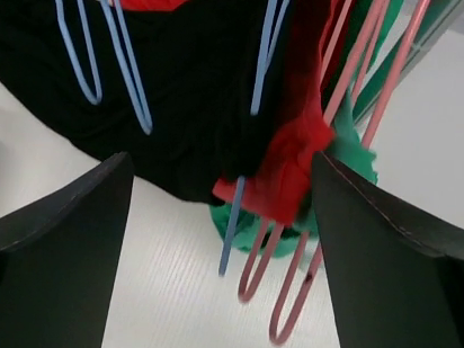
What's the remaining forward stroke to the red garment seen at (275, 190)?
2.4 centimetres.
